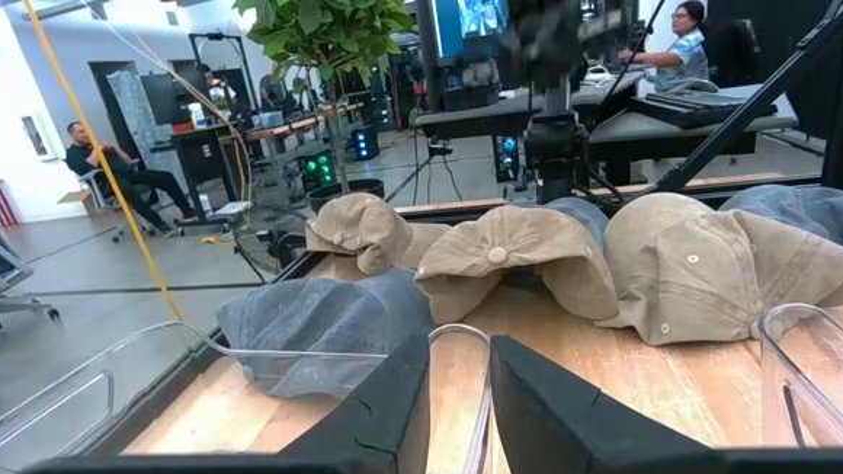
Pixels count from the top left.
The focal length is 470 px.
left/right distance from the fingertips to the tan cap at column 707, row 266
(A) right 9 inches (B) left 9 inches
(A) right 9 inches
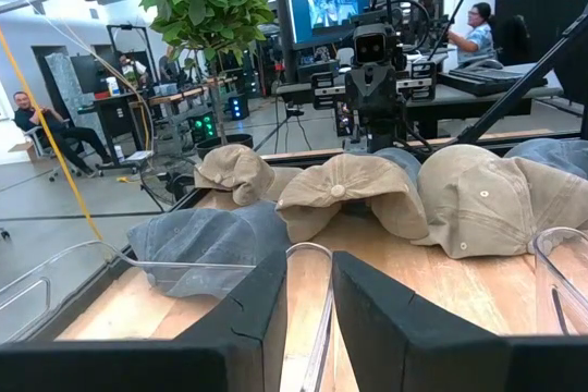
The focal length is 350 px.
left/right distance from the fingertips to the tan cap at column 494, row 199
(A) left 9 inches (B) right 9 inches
(B) right 9 inches
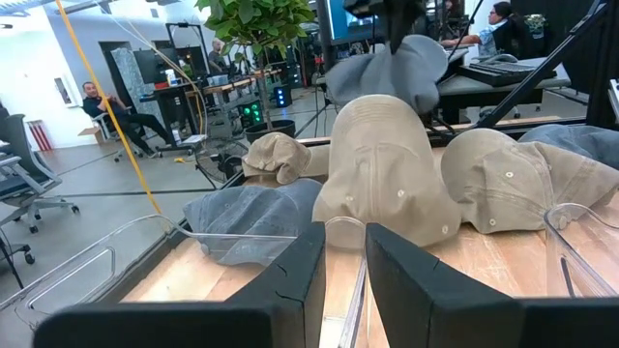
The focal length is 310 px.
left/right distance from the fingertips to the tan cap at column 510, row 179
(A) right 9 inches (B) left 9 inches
(A) right 9 inches
